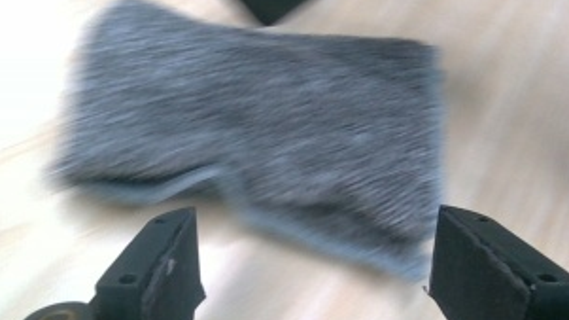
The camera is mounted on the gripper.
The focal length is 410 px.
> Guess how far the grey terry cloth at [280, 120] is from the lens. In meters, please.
0.165 meters
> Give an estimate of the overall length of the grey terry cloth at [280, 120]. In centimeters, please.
14.5 centimeters
